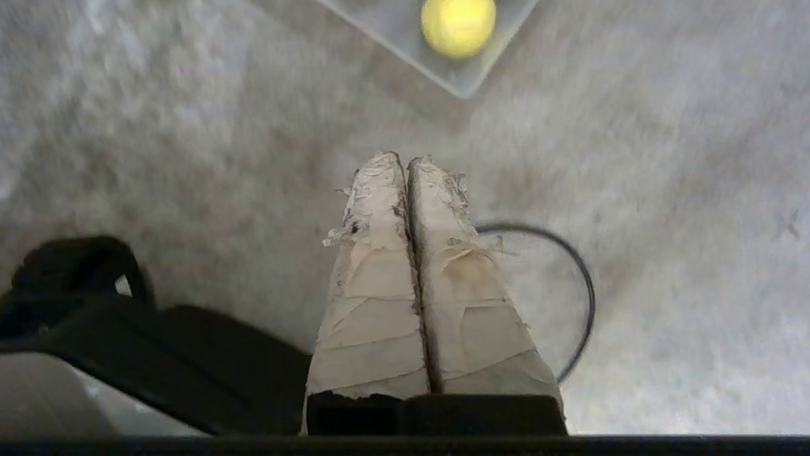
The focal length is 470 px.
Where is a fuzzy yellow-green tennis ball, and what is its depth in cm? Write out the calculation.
Pixel: (458, 13)
Edges: (421, 19), (495, 19)
Span in the image = 495 − 421 = 74 px
Real span ≈ 6.2 cm
Depth = focal length × real span ÷ span in the image = 470 × 6.2 ÷ 74 = 39.4 cm
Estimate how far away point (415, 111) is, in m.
0.474
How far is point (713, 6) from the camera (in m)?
0.433
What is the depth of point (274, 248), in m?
0.524
